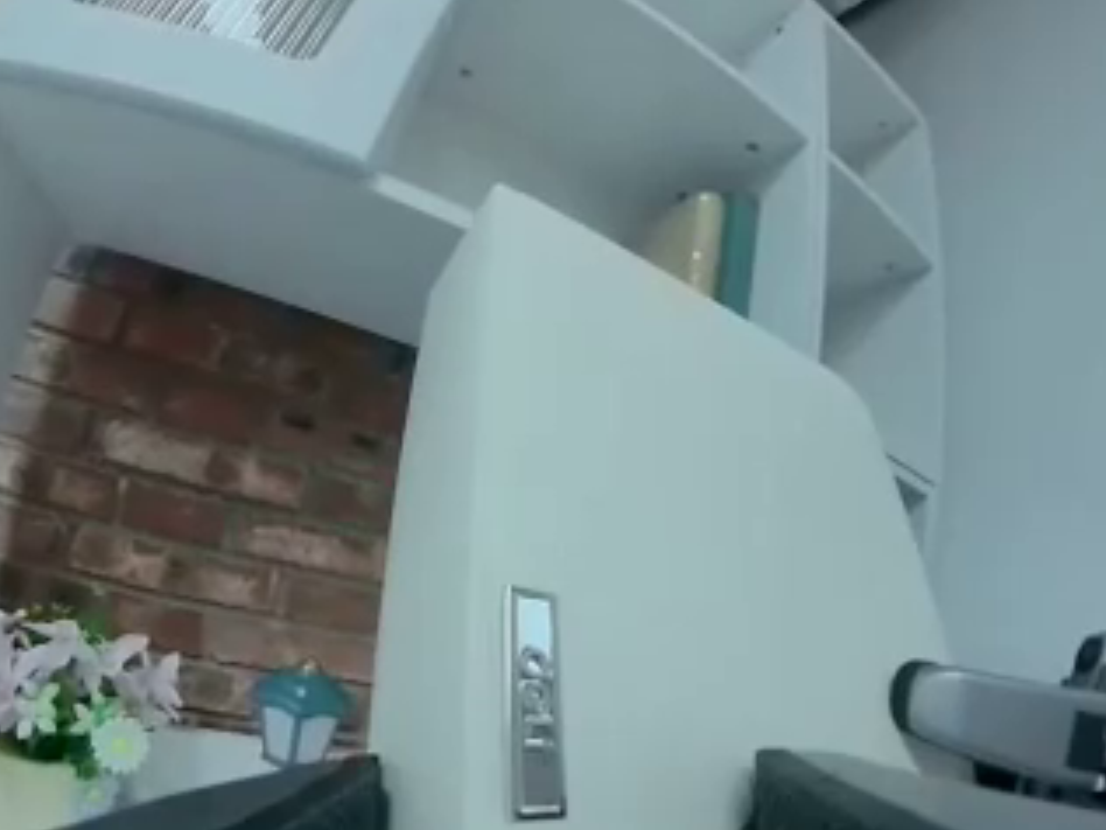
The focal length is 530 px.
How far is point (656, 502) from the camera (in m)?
0.109
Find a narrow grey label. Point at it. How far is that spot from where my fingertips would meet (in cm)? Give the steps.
Where the fingertips would meet: pixel (615, 732), depth: about 11.0 cm
Narrow grey label: pixel (537, 705), depth: about 8.2 cm
Ahead = object depth - fingertip depth = 8.2 - 11.0 = -2.8 cm
Right of the fingertips: about -1.5 cm
Down from the fingertips: about -1.8 cm
Straight-line distance = sqrt(ahead^2 + right^2 + down^2) = sqrt((-2.8)^2 + (-1.5)^2 + (-1.8)^2) = 3.7 cm
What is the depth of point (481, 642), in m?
0.082
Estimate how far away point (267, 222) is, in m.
0.344
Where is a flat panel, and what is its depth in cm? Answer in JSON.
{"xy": [631, 639], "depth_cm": 9.7}
